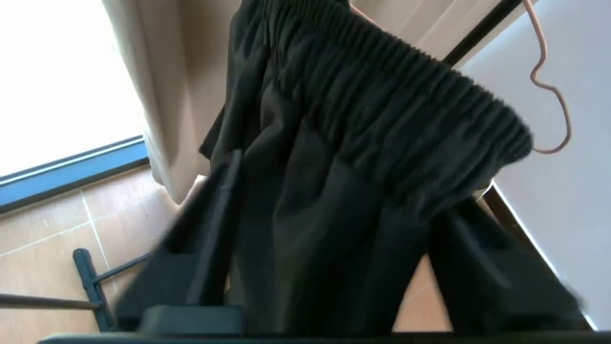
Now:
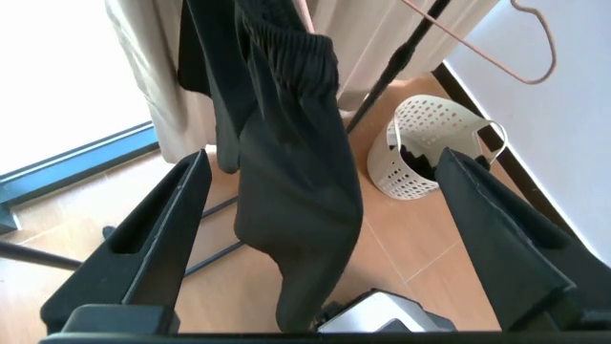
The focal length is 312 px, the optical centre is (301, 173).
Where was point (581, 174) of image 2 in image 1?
[560, 215]
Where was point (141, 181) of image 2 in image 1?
[119, 200]
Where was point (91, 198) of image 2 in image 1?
[63, 216]
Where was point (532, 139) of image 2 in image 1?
[515, 178]
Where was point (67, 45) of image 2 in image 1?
[52, 60]
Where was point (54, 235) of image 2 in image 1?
[17, 256]
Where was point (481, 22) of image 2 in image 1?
[471, 62]
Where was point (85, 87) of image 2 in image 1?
[68, 102]
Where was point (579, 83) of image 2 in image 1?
[560, 129]
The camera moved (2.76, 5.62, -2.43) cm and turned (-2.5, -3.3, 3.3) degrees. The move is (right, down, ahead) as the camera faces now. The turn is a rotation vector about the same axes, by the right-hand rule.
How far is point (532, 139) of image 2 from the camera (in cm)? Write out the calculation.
Same point in image 1: (515, 178)
Lens distortion: small
Without the rotation = (515, 178) rotated by (2.5, 3.3, -3.3) degrees = (542, 151)
Shift in y = 151 - 139 = 12 px
Pixels from centre = 151 - 173 = -22 px
Depth = (focal length * move down - pixels from centre * move ahead) / shift = (312 * 5.62 - (-22) * (-2.43)) / 12 = (1753.44 - 53.46) / 12 = 1699.98 / 12 = 141.7 cm
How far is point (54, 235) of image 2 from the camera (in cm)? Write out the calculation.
Same point in image 1: (17, 256)
Lens distortion: small
Without the rotation = (17, 256) rotated by (2.5, 3.3, -3.3) degrees = (56, 253)
Shift in y = 253 - 235 = 18 px
Pixels from centre = 253 - 173 = 80 px
Depth = (focal length * move down - pixels from centre * move ahead) / shift = (312 * 5.62 - 80 * (-2.43)) / 18 = (1753.44 - (-194.4)) / 18 = 1947.84 / 18 = 108.2 cm
